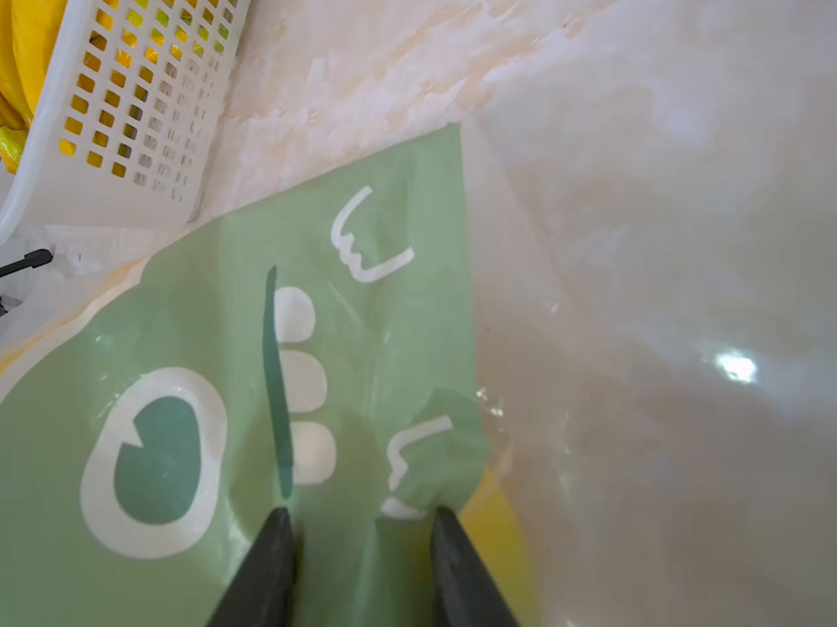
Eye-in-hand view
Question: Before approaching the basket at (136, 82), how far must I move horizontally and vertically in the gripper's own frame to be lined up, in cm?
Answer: 12.7 centimetres to the left and 7.8 centimetres up

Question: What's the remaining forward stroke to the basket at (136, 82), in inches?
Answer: 7.5 inches

